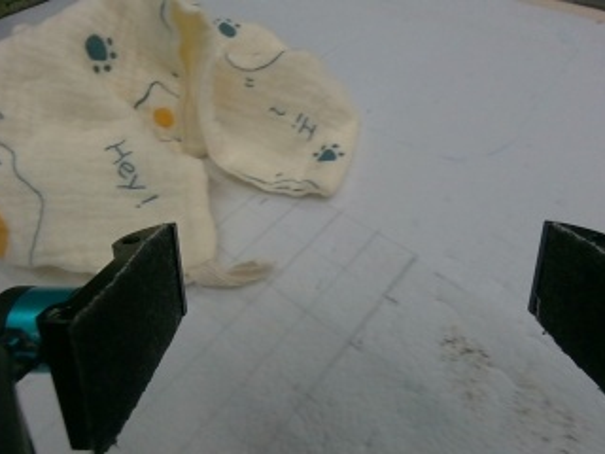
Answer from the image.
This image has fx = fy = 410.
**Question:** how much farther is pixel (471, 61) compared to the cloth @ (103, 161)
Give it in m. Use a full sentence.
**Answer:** The distance from the camera to pixel (471, 61) exceeds that to the cloth @ (103, 161) by 0.095 m.

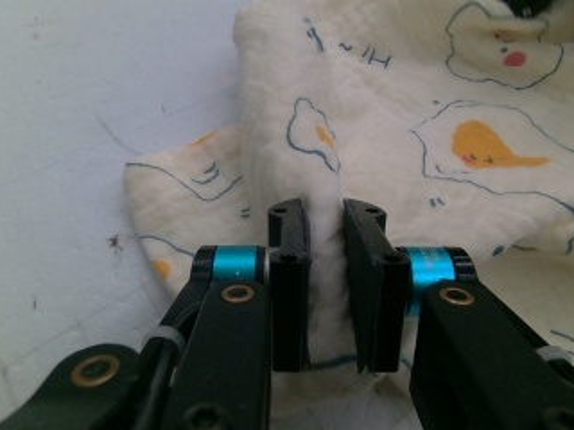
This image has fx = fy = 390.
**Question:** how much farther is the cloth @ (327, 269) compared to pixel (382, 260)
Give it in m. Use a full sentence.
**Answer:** The distance from the camera to the cloth @ (327, 269) exceeds that to pixel (382, 260) by 0.022 m.

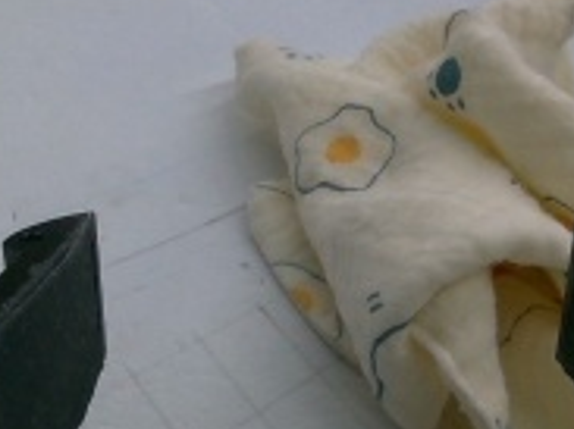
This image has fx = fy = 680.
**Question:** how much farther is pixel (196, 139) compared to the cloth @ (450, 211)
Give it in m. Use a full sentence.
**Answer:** The distance from the camera to pixel (196, 139) exceeds that to the cloth @ (450, 211) by 0.071 m.

